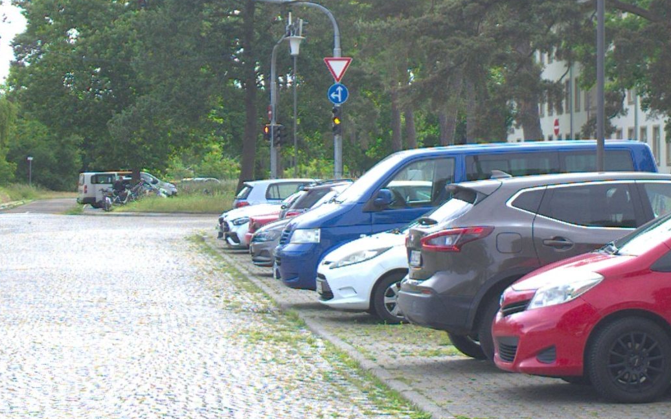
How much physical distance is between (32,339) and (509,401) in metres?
6.06

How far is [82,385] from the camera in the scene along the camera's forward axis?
1583cm

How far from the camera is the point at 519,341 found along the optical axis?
15.7 m

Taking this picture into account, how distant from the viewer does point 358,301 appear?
2426 centimetres

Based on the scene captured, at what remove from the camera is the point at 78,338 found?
2051 centimetres

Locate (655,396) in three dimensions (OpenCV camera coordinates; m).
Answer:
(2.16, 1.25, 15.07)

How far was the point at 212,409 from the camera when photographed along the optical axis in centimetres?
1449

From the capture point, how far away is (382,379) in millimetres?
17968

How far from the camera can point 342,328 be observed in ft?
76.5

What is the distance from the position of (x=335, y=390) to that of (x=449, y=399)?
1.18 m

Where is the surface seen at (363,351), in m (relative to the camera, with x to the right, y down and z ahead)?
(0.26, 1.28, 20.19)

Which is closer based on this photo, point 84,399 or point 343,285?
point 84,399

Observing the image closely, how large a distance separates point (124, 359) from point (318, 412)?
3.87 meters

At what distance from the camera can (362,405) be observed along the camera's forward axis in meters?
15.6

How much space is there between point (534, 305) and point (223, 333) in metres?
6.93

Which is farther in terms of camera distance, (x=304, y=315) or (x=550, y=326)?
(x=304, y=315)

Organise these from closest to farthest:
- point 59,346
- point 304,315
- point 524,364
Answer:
point 524,364
point 59,346
point 304,315

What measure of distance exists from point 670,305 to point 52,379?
178 inches

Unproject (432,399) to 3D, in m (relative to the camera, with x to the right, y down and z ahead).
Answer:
(0.69, 1.34, 15.77)

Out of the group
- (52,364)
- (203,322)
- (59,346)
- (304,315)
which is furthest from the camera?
(304,315)

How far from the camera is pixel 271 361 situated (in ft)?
61.5

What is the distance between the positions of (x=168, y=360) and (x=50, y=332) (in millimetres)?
3562
